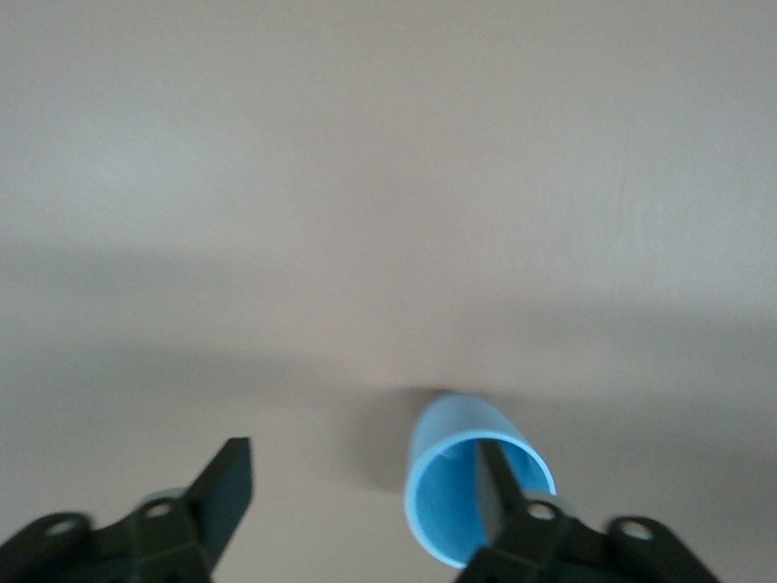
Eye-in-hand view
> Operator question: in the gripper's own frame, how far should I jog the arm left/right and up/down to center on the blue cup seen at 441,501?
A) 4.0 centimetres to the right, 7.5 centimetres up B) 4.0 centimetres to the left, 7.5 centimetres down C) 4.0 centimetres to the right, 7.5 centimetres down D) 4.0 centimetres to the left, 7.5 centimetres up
C
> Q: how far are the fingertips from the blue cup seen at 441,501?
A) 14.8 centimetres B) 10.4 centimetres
A
